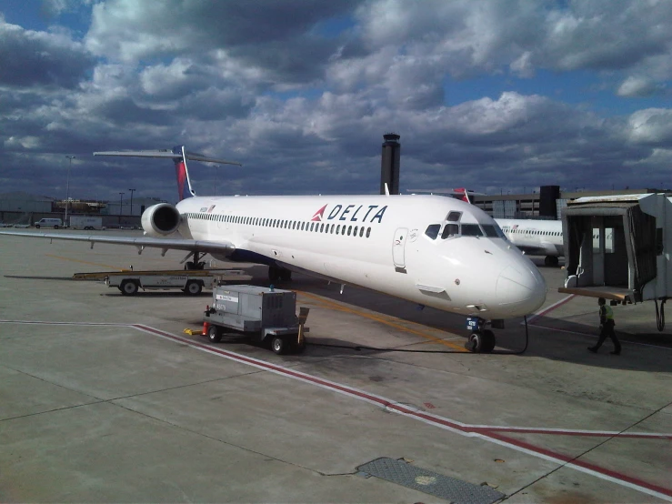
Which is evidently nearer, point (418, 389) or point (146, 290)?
point (418, 389)

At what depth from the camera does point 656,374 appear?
11695 millimetres

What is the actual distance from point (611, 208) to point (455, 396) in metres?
6.60

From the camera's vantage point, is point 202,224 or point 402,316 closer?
point 402,316

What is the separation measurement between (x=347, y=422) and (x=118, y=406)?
11.2 ft

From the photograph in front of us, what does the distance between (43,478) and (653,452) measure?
740cm

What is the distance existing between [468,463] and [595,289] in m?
8.59

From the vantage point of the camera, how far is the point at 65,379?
9492mm

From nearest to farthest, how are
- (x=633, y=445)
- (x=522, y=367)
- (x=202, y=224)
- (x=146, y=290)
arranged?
(x=633, y=445), (x=522, y=367), (x=146, y=290), (x=202, y=224)

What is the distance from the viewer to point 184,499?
18.0 feet

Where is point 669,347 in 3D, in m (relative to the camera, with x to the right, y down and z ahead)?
(8.75, 2.52, 14.57)

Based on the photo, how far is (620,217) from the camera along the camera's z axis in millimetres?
15023

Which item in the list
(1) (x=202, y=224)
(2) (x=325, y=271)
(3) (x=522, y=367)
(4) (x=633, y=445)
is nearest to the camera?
(4) (x=633, y=445)

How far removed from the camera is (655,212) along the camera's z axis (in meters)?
13.7

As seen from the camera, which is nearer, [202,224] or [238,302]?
[238,302]

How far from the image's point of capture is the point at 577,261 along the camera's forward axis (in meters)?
14.6

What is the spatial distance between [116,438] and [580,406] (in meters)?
7.17

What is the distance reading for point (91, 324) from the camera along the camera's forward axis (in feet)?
47.7

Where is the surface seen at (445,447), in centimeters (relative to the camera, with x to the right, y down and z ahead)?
(140, 250, 713)

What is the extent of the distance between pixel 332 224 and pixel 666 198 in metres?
9.05

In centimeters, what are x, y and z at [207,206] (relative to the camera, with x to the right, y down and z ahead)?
(-642, -225, 2781)

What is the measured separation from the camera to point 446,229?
41.7 feet

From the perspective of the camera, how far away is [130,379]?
9664mm
